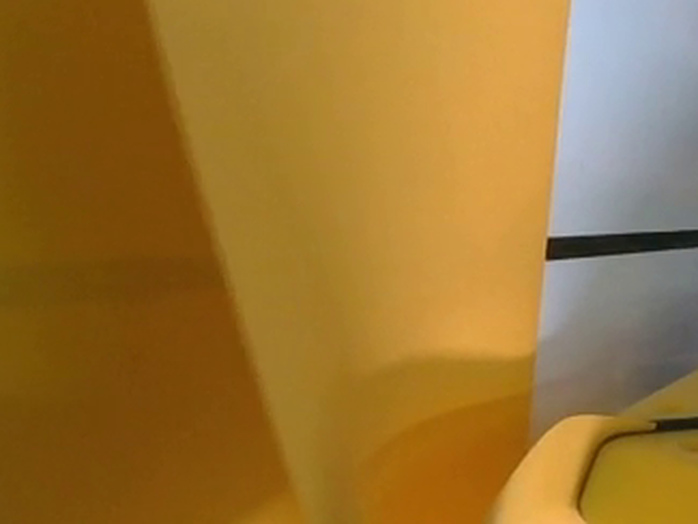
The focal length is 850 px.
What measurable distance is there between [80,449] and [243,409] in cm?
1.9

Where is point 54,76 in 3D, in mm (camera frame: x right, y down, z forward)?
(-26, -17, 80)

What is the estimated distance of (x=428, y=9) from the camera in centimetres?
10.7

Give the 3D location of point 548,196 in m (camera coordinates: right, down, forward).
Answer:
(0.032, -0.011, 0.134)

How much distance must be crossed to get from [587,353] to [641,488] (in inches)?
1.33

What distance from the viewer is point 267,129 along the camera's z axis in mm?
95

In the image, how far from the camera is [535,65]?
4.92 inches

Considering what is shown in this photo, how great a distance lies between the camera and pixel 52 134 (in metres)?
0.081

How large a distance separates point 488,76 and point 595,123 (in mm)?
33

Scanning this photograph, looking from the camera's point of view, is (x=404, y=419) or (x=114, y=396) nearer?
(x=114, y=396)

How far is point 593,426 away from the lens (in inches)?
5.16

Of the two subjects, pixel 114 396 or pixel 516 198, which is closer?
pixel 114 396

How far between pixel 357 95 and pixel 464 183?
2.4cm

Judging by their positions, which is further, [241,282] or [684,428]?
[684,428]

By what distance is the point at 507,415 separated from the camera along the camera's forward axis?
5.42 inches

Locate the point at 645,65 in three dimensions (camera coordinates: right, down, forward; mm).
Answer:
(54, -36, 149)

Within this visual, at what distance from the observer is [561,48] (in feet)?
0.425

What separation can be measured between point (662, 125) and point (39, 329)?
12.0cm

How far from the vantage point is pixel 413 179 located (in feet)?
0.363

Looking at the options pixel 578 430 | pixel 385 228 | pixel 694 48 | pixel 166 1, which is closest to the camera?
pixel 166 1

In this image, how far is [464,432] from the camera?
130 mm

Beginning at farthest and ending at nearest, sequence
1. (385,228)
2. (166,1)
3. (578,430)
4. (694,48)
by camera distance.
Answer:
1. (694,48)
2. (578,430)
3. (385,228)
4. (166,1)
